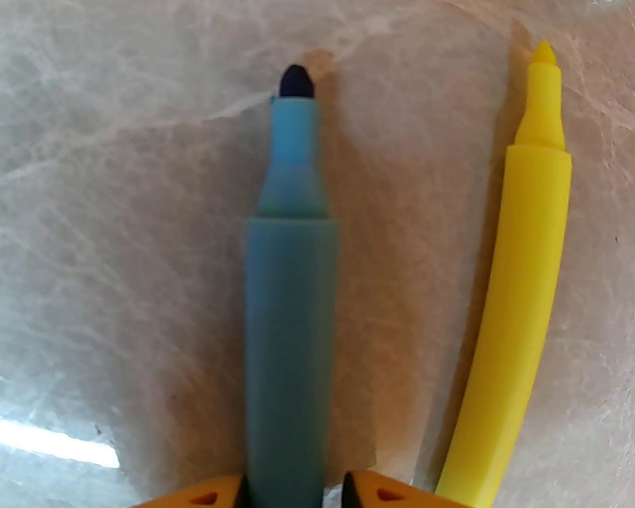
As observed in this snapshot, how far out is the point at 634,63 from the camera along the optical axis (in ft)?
0.33

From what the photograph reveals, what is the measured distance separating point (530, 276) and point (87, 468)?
4.03 inches

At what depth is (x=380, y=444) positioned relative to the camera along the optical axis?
0.10m

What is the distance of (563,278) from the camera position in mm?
102

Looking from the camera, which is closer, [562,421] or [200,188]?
[200,188]

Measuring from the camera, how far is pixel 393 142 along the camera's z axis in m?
0.09

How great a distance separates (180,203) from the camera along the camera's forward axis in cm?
7.7

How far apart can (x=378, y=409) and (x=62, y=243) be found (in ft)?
0.24

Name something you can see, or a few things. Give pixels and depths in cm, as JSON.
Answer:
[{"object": "uncapped blue pen", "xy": [291, 299], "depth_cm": 7.0}]

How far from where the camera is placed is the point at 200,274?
0.08 metres

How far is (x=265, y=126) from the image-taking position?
7.9 centimetres

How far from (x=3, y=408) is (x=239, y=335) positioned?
56mm

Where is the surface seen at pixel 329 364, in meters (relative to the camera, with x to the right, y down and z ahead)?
(0.002, 0.019, 0.075)

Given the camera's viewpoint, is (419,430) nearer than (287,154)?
No

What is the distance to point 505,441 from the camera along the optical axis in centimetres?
8.9

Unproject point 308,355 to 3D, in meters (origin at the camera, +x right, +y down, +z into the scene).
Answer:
(-0.001, 0.016, 0.072)

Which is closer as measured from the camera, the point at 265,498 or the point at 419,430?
the point at 265,498

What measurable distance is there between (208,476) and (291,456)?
0.03m
